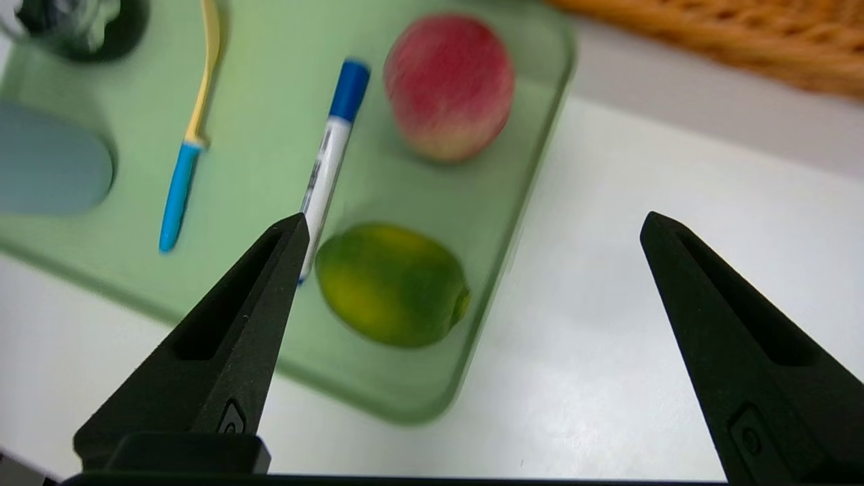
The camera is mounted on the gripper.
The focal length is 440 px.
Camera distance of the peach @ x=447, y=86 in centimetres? 21.0 centimetres
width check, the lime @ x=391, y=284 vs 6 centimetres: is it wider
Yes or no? yes
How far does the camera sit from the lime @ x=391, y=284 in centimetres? 21.5 centimetres
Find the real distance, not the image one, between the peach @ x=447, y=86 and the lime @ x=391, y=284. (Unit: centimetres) 9.9 centimetres
